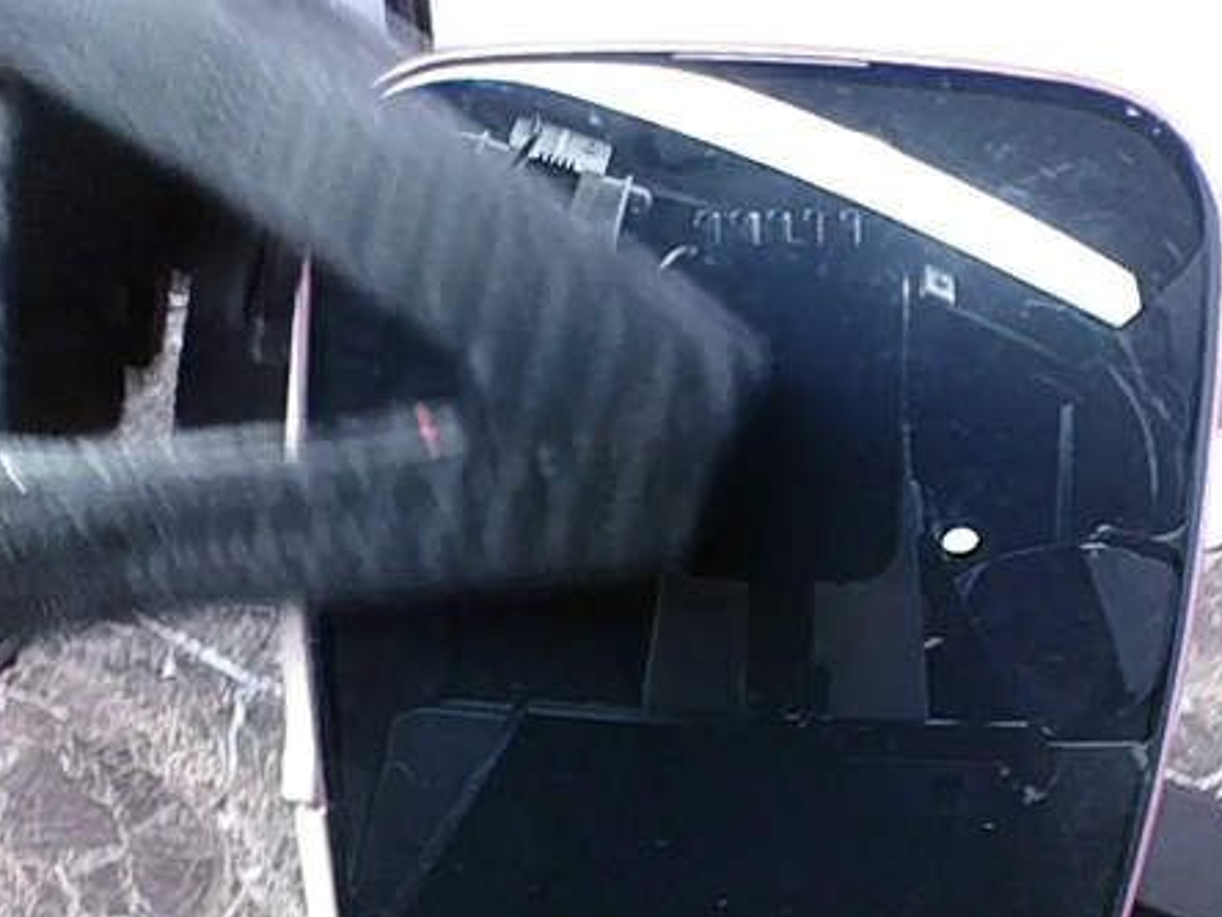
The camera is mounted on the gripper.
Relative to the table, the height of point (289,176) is 278 millimetres.
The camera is 302 millimetres above the table.
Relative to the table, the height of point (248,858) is 0 millimetres.
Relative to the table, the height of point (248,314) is 244 millimetres.
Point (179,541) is 258 millimetres above the table.
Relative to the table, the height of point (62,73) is 287 millimetres.
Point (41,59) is 289 millimetres above the table.
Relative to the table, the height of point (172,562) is 257 millimetres.
